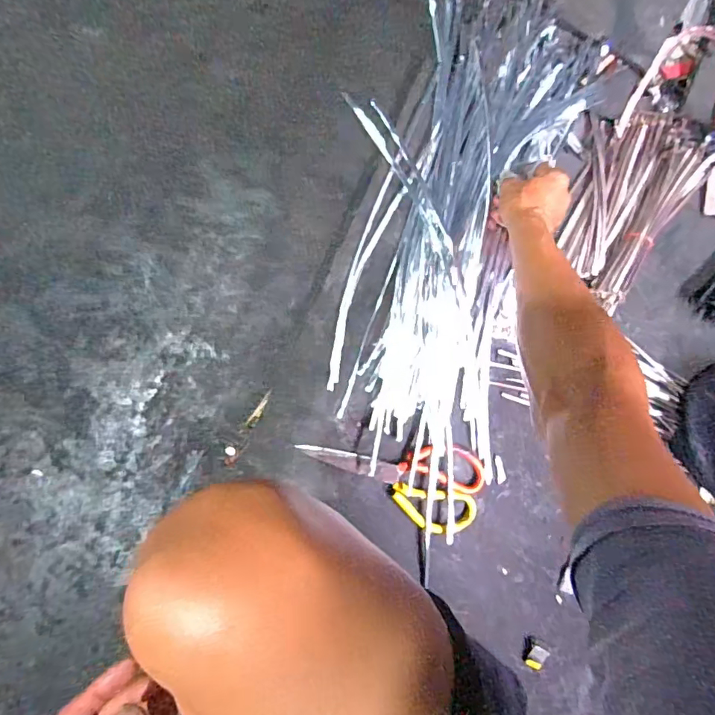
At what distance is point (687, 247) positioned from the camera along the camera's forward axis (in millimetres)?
620

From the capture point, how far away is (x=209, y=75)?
1.922 ft

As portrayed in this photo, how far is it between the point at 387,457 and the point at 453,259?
0.854ft

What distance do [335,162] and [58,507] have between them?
0.513m

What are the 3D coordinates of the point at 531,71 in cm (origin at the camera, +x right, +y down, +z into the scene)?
(22.0, -35.9, 59.0)

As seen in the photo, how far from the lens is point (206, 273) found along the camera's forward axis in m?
0.588

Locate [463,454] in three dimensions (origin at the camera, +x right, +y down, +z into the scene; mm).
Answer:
(139, 126, 606)

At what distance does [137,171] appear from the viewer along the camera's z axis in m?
0.575

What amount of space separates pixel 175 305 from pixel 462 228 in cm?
35.9

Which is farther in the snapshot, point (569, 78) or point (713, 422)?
point (569, 78)

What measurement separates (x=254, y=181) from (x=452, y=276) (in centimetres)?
26.3

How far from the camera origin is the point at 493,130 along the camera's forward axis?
22.71 inches

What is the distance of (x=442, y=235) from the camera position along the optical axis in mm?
571

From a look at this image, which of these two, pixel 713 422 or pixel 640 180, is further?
pixel 640 180

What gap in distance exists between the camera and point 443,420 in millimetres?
595

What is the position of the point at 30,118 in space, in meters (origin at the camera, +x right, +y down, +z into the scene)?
(-0.362, -0.267, 0.564)

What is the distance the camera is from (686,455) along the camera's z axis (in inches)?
22.55

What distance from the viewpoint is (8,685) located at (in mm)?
543

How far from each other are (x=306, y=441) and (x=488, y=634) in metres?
0.325

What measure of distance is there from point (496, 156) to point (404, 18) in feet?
0.667
